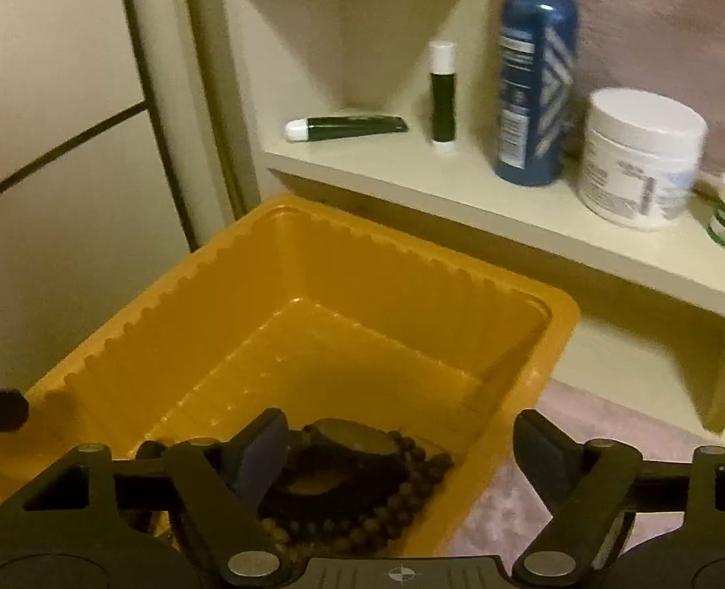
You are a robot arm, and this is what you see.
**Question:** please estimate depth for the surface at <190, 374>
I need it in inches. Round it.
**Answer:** ~12 inches

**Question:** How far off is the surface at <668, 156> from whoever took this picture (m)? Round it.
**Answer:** ~0.20 meters

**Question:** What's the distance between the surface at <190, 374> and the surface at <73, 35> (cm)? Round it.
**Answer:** ~33 centimeters

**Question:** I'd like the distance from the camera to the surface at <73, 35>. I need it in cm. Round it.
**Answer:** ~36 centimeters

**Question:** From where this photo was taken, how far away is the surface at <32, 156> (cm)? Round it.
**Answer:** ~38 centimeters

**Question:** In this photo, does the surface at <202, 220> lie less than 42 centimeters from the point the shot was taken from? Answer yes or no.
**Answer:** No

